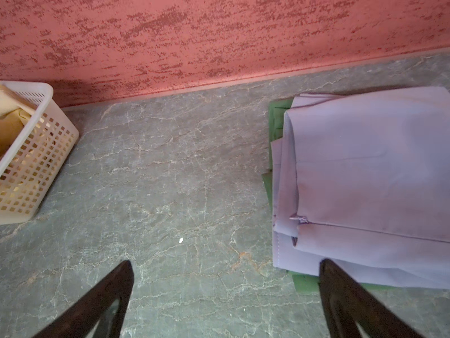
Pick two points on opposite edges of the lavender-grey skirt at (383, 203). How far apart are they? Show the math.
Real span ≈ 20.9 cm
Endpoints: (383, 90), (383, 285)
Apparent span = 285 − 90 = 195 px
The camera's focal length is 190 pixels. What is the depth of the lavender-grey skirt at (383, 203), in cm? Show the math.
Depth = focal length × real span ÷ apparent span = 190 × 20.9 ÷ 195 = 20.4 cm
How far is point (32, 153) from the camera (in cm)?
33.6
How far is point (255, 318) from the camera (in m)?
0.23
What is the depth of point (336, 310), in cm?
8.2
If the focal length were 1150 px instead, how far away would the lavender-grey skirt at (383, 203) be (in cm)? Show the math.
Depth = focal length × real span ÷ apparent span = 1150 × 20.9 ÷ 195 = 123.3 cm
